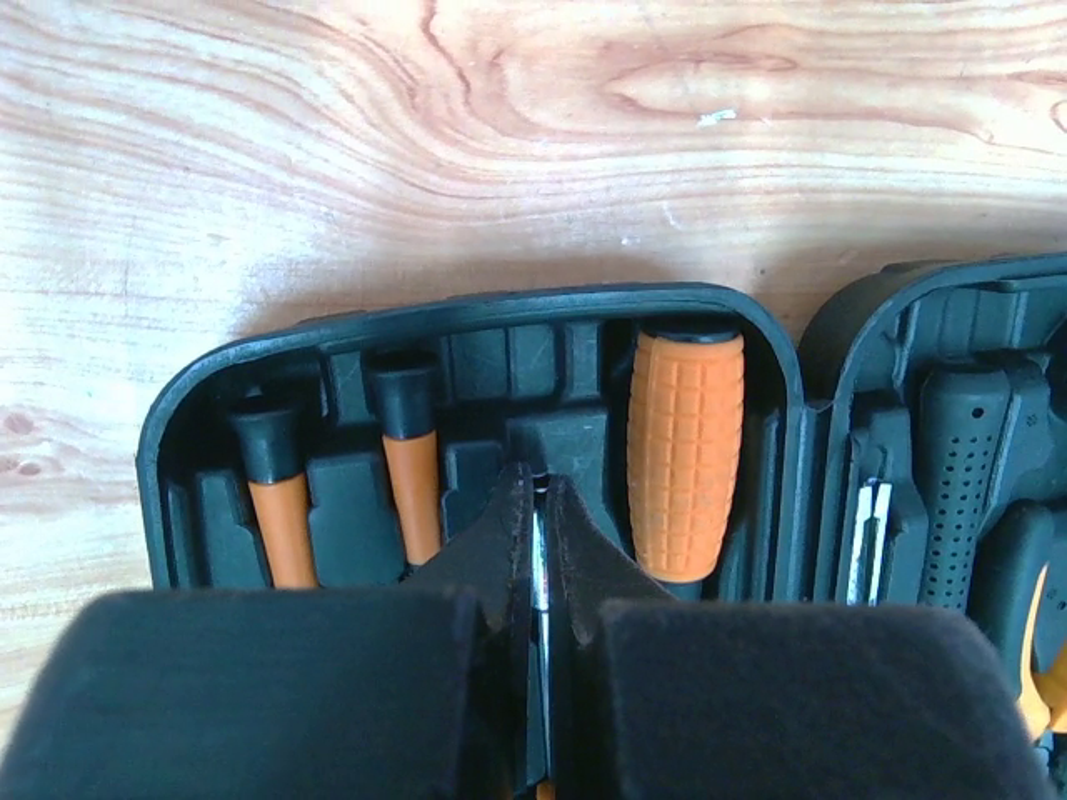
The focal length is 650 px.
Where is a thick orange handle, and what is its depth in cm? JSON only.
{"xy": [686, 450], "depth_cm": 14.3}
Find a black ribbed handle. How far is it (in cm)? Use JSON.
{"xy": [957, 484], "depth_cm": 17.1}
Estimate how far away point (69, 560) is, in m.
0.159
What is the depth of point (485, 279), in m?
0.155
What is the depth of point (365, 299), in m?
0.151
